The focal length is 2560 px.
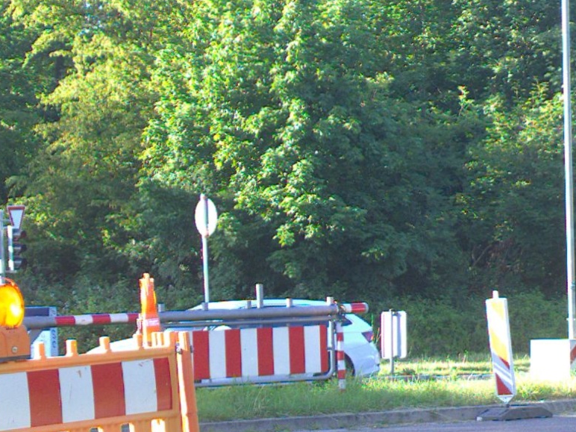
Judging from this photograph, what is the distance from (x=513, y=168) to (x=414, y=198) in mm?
8515

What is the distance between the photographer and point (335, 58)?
55.6m

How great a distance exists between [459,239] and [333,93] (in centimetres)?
539

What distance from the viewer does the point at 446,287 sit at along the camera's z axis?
2344 inches

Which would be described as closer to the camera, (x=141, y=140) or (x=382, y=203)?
(x=382, y=203)

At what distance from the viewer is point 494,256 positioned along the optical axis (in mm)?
60360

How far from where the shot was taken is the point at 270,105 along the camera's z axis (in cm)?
5637

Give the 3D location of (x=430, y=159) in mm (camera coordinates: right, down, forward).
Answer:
(3173, -1263, 57211)

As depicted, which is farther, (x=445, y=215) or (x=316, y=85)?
(x=445, y=215)

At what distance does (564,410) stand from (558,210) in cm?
3274

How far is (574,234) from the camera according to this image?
60.0 metres

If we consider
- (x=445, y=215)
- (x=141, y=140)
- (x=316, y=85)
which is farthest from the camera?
(x=141, y=140)

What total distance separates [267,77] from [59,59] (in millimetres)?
19454

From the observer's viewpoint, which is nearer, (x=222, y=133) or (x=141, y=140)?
(x=222, y=133)

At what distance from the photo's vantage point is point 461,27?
66.7 meters

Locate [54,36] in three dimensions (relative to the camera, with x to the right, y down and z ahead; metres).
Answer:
(-6.90, -5.28, 76.34)

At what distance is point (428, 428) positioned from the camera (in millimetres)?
25510

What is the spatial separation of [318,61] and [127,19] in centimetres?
930

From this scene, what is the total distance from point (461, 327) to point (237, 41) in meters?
8.12

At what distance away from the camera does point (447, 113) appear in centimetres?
6699

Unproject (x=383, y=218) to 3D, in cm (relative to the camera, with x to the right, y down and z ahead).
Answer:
(210, 5, 5648)

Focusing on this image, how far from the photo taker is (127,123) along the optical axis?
201ft

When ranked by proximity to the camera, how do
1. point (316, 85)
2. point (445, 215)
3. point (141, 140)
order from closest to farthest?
point (316, 85), point (445, 215), point (141, 140)
